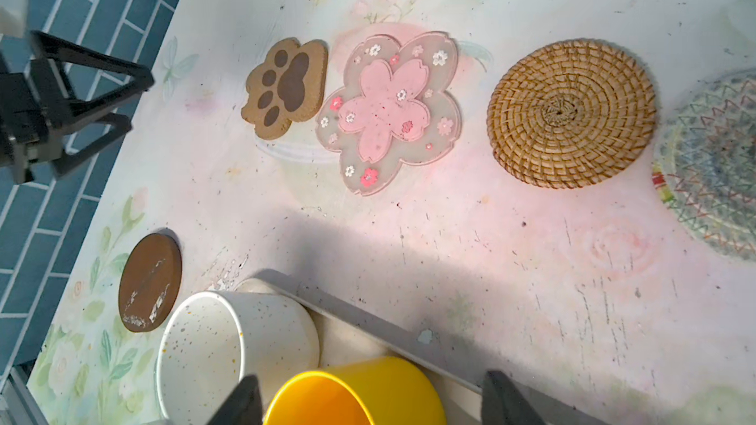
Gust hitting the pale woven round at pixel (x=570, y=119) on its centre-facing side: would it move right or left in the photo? right
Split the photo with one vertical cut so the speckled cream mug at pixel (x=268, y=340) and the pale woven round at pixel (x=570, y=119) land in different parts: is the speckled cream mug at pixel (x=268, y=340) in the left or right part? left
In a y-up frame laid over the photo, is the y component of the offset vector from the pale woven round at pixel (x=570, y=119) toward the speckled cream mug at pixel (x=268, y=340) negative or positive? negative
